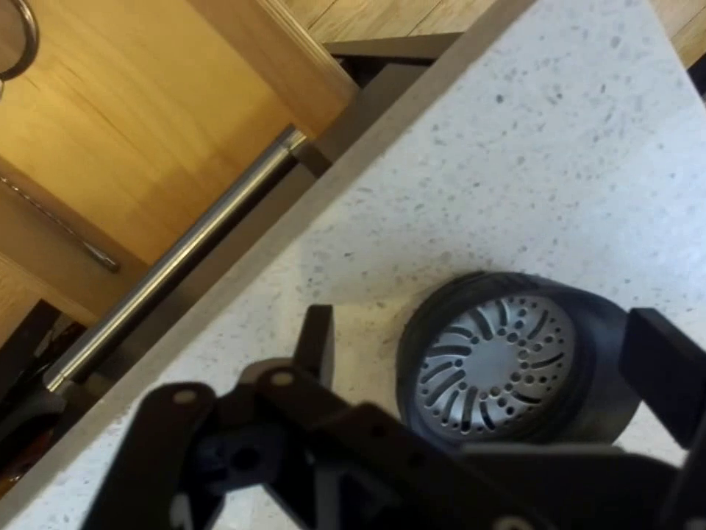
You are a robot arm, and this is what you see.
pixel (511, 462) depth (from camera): 92 mm.
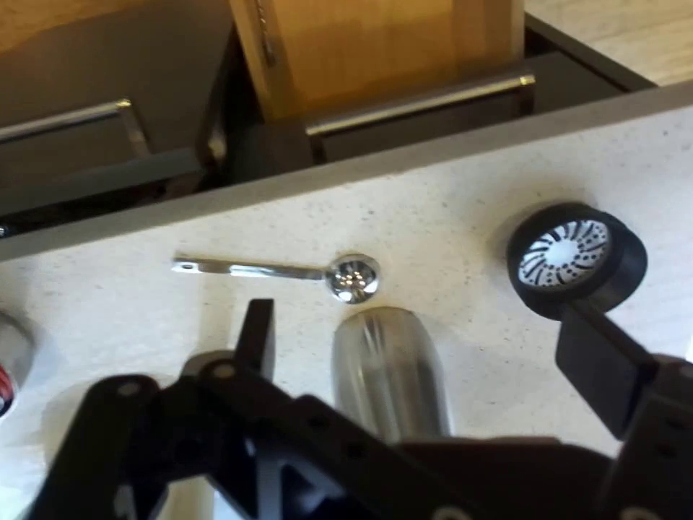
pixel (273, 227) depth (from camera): 364 mm.
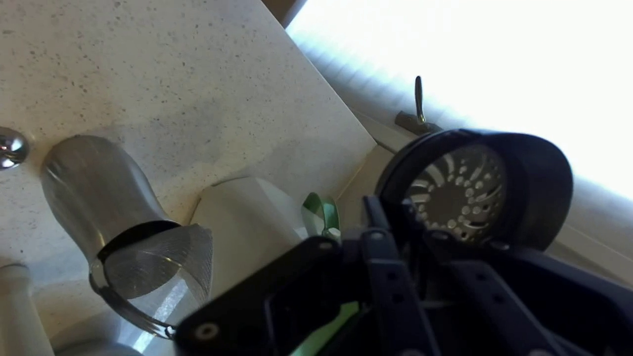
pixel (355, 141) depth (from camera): 753 mm.
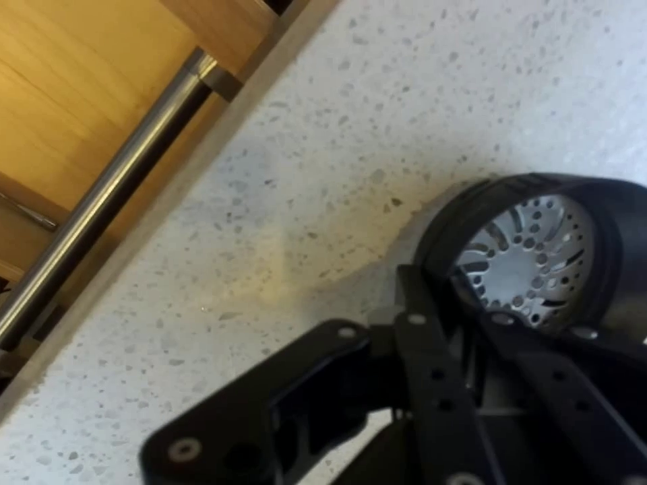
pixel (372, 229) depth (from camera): 176 mm.
